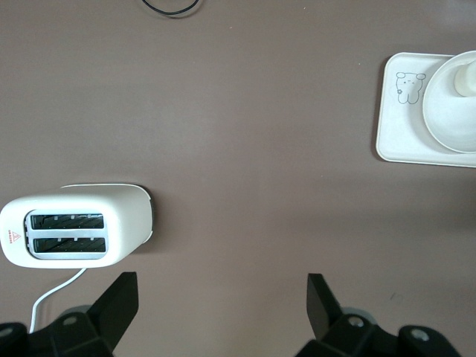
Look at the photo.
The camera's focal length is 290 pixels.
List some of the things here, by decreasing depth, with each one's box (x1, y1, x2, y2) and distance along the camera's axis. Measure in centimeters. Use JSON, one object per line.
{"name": "white tray", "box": [376, 53, 476, 167], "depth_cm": 60.2}
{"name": "white plate", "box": [422, 51, 476, 153], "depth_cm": 59.5}
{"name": "white toaster", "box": [0, 184, 153, 268], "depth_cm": 50.3}

